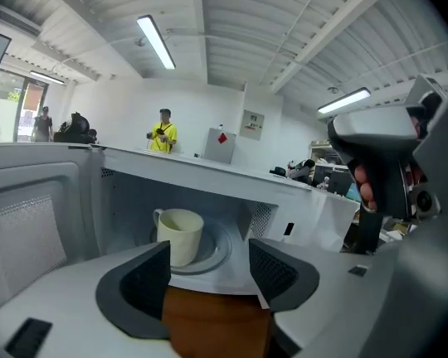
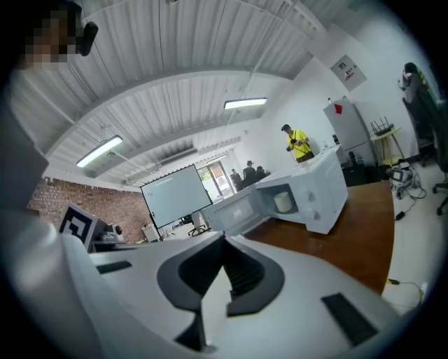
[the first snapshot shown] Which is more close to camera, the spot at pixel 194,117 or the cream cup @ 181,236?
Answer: cream cup @ 181,236
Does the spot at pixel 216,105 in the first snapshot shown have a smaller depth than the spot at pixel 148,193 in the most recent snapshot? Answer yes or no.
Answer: No.
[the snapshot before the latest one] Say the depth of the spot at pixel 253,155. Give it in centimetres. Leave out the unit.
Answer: 268
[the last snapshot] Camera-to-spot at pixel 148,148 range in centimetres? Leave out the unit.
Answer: 236
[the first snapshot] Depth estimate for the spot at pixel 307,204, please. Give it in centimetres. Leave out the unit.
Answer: 17
